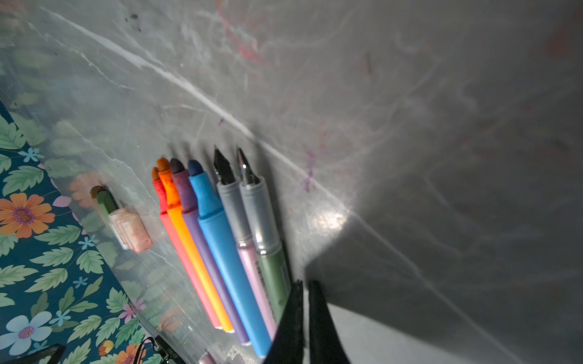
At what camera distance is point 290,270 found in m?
0.101

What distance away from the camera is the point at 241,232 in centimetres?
9.1

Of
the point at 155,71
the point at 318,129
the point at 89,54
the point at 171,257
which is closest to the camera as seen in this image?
the point at 318,129

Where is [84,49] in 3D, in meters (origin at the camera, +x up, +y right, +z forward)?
(0.075, -0.140, 0.130)

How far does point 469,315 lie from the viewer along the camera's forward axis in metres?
0.061

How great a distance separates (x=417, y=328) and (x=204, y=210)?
10.0 cm

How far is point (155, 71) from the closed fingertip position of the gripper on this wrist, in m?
0.121

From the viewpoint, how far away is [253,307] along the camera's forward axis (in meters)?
0.114

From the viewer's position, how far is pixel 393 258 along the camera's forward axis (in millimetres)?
68

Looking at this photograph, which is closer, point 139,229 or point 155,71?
point 155,71

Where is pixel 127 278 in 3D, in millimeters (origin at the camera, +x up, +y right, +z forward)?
(-217, -402, 460)

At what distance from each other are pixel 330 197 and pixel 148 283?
0.407 meters

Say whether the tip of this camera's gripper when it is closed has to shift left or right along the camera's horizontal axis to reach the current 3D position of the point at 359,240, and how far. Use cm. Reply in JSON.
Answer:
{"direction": "right", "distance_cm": 2.0}

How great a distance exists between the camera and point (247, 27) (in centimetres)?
6.4

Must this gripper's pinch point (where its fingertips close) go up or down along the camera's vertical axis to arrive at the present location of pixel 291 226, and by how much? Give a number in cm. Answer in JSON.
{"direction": "up", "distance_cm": 3.0}

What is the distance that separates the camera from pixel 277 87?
0.066 m

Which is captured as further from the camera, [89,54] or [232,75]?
[89,54]

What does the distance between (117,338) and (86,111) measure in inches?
32.84

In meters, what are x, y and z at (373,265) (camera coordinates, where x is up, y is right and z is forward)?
(-0.030, 0.025, 0.073)

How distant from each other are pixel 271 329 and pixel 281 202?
4.1 cm

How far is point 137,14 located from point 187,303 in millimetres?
265

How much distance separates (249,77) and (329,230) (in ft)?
0.194

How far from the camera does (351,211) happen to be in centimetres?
6.9

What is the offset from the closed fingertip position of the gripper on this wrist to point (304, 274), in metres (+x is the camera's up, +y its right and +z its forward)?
(0.007, 0.001, 0.002)

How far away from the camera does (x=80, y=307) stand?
0.590m

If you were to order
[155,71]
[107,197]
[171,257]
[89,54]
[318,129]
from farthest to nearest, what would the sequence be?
[107,197] → [171,257] → [89,54] → [155,71] → [318,129]

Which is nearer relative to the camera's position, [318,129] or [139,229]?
[318,129]
